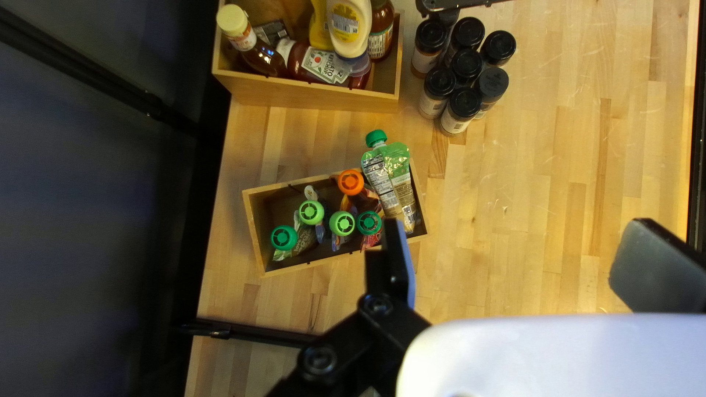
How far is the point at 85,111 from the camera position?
0.586 metres

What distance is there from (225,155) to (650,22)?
748mm

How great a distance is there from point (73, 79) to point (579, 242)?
806mm

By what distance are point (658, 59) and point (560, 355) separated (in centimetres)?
78.2

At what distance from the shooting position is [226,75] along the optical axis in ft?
1.819

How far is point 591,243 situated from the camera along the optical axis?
614 millimetres

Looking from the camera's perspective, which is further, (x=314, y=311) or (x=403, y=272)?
(x=314, y=311)

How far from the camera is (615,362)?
0.232ft

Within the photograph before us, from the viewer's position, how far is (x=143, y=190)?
0.732 metres

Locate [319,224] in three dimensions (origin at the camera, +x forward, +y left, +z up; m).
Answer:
(0.617, 0.049, -0.025)

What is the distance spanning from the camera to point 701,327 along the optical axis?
0.078m

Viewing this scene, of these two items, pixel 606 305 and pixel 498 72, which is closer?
pixel 498 72

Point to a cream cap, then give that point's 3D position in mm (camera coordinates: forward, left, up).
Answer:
[235, 22], at (473, 140, 229)

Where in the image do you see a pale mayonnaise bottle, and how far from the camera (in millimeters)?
(347, 22), 510 millimeters

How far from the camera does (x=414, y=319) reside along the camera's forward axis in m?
0.100

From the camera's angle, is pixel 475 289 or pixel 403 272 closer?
pixel 403 272

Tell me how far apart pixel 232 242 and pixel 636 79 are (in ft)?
2.371

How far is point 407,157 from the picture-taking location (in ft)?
1.903

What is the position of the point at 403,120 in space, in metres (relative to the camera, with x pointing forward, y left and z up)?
(0.655, -0.091, 0.150)

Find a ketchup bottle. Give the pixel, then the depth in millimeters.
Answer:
(323, 66), 602 millimeters
